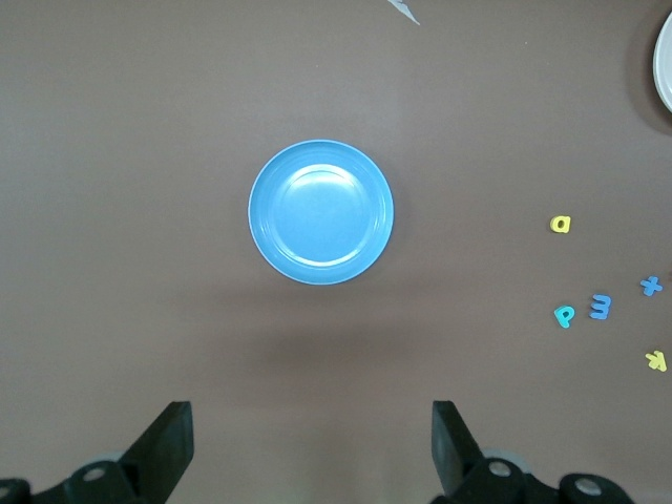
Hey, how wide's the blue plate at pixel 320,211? 19.5 centimeters.
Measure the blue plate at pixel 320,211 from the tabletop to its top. 2.0 centimeters.
